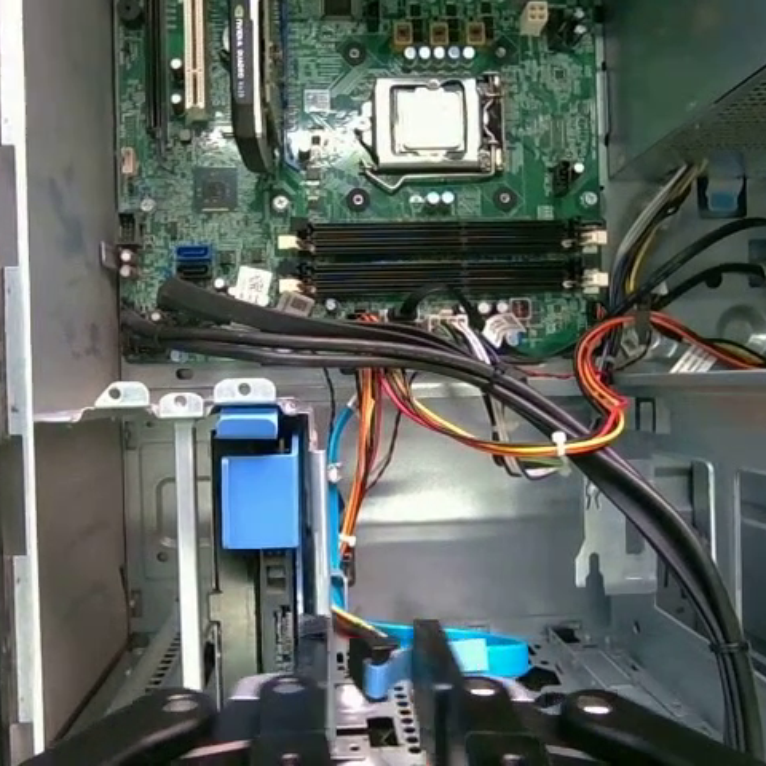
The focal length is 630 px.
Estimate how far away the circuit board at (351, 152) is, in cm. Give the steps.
Real span ~ 24.2 cm
Edge pixels: (119, 158), (597, 147)
Span in pixels = sqrt((597 - 119)**2 + (158 - 147)**2) = 478 px
Distance from the camera = focal length * real span / span in pixels = 630 * 24.2 / 478 = 31.9 cm
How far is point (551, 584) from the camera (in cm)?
33.6
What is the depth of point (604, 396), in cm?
27.2
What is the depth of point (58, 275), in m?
0.243
